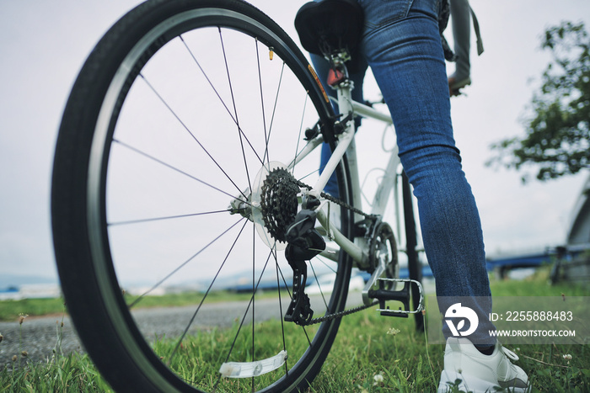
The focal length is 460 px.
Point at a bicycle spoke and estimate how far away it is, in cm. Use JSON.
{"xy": [235, 112], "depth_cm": 79.2}
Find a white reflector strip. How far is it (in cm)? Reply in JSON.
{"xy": [253, 367], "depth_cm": 68.7}
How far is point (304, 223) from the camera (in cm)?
72.4
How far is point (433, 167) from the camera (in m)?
0.779
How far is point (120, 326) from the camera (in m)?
0.514
